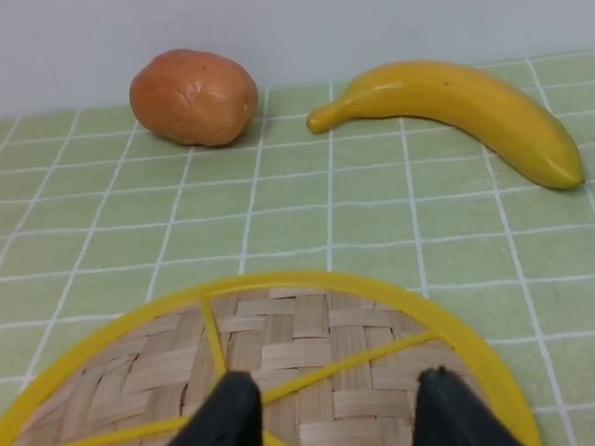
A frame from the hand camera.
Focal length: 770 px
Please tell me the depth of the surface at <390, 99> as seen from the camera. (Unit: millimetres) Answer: approximately 492mm
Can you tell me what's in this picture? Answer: A yellow banana and a lumpy brown, potato-like object sit on a pale green tiled surface behind a round woven piece with a yellow rim, with dark blurry gripper tips at the bottom edge.
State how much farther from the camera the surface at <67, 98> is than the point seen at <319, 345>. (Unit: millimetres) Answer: approximately 251mm
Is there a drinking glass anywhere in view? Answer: No, there isn't one.
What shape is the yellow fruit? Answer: Long and curved
